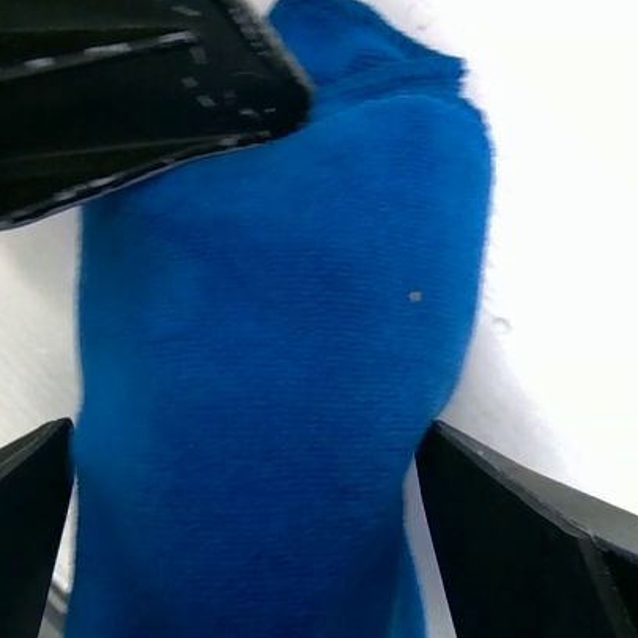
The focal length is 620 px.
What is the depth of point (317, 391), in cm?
11.8
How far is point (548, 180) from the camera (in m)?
0.15
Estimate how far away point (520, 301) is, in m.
0.16
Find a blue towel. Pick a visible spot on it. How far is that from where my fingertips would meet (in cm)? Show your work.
Where the fingertips would meet: at (244, 435), depth ≈ 14.9 cm
Blue towel: at (278, 292), depth ≈ 12.1 cm
Ahead = object depth - fingertip depth = 12.1 - 14.9 = -2.8 cm
Right of the fingertips ≈ 0.7 cm
Down from the fingertips ≈ -3.1 cm
Total distance = sqrt(ahead^2 + right^2 + down^2) = sqrt((-2.8)^2 + 0.7^2 + (-3.1)^2) = 4.2 cm
